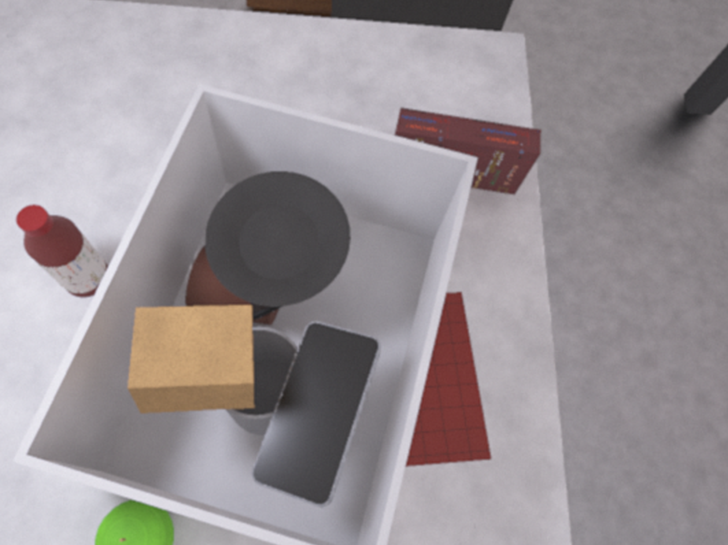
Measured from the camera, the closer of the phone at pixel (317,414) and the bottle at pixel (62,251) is the phone.
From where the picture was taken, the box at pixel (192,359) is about 44.1 cm away.
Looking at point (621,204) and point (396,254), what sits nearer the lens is point (396,254).
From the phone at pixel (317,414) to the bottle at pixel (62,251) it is 31.9 cm.
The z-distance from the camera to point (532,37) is 222.1 cm.
